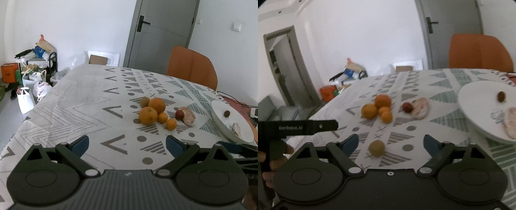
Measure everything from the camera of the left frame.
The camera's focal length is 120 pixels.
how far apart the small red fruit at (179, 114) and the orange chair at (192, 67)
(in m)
about 0.691 meters
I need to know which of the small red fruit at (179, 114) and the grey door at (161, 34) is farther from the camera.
the grey door
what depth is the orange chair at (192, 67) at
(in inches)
about 31.5 inches
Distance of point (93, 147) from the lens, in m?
about 0.183 meters
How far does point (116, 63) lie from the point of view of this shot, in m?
about 1.637 meters
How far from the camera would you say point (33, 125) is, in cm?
about 17.9 centimeters
